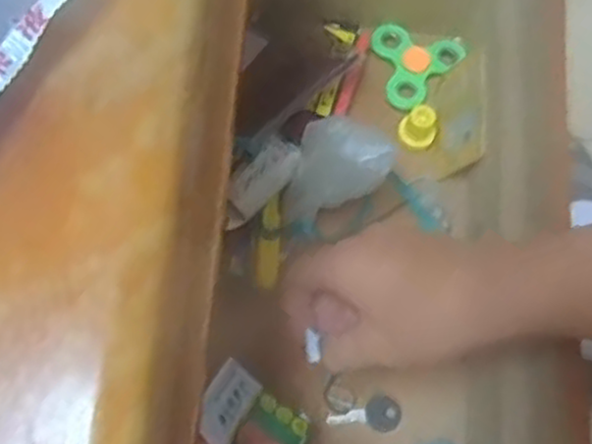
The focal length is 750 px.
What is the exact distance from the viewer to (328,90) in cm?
53.6

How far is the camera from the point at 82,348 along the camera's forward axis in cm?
19.3

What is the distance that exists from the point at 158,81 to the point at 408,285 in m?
0.186

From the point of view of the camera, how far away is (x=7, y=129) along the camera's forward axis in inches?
8.32

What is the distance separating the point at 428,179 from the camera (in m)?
0.533

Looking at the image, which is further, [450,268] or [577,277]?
[450,268]

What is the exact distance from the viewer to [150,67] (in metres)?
0.220

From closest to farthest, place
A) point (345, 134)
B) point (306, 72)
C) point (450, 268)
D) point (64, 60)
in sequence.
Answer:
point (64, 60), point (450, 268), point (345, 134), point (306, 72)

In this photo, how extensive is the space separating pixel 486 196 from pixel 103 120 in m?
0.335

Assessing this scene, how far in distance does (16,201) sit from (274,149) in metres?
0.298

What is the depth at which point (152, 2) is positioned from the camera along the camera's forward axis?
8.97 inches

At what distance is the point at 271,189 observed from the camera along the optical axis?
496 mm

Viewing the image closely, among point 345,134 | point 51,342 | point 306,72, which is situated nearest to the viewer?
point 51,342

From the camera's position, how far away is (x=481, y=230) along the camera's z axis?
0.496 metres

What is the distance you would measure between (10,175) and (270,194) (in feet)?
0.972

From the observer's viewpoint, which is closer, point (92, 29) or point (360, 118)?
point (92, 29)

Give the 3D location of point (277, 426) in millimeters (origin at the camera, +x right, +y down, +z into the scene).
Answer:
(-10, 107, 394)

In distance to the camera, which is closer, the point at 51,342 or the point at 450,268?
the point at 51,342

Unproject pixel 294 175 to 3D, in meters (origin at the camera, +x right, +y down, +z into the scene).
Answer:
(-0.001, -0.031, 0.496)

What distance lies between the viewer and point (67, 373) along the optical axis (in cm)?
19.1

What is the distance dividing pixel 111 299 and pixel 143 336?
0.53 inches

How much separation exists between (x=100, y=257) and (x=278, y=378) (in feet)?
0.984

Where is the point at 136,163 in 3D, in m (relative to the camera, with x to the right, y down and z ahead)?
(-0.045, -0.017, 0.211)
